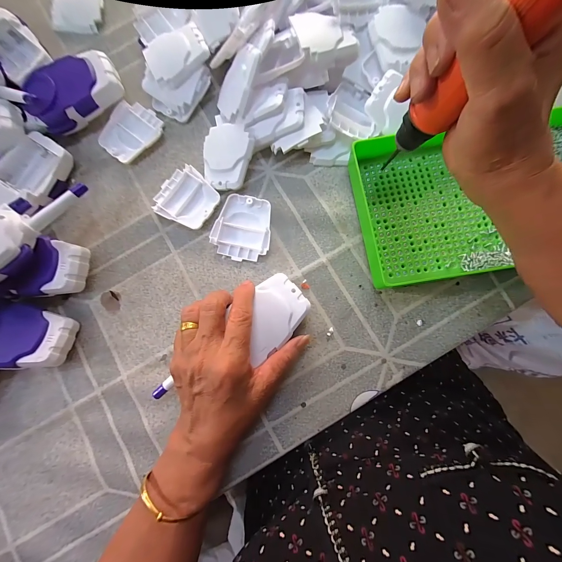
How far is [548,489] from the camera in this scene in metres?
0.154

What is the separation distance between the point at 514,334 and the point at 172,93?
2.455 feet

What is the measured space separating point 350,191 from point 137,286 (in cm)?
25.3

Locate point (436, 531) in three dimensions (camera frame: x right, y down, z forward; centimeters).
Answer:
(9.0, 14.5, 15.3)

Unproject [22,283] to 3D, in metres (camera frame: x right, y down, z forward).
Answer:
(-0.245, 0.002, 0.251)

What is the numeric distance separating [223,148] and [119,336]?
227 millimetres

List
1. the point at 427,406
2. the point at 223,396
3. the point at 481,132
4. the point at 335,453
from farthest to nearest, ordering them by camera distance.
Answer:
the point at 427,406
the point at 335,453
the point at 223,396
the point at 481,132

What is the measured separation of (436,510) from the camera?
16.1 centimetres

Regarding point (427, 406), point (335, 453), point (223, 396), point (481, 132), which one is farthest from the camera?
point (427, 406)

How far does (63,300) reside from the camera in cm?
28.5

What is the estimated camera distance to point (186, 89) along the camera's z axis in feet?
0.932

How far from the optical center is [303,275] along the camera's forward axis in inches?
11.08

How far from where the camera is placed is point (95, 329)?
0.928ft

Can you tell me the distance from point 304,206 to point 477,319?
0.211 metres

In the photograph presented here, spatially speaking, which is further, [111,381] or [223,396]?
[111,381]

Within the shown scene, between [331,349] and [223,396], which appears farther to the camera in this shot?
[331,349]

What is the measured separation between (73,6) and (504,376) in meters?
1.502

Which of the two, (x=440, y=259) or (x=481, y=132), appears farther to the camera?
(x=440, y=259)

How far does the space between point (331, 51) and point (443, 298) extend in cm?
26.9

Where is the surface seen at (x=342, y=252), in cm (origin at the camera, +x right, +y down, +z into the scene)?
(6.6, -3.1, 28.3)

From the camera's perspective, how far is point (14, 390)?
27.7 cm

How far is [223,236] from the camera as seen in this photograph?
0.936 ft

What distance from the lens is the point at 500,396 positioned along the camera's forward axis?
1044 millimetres
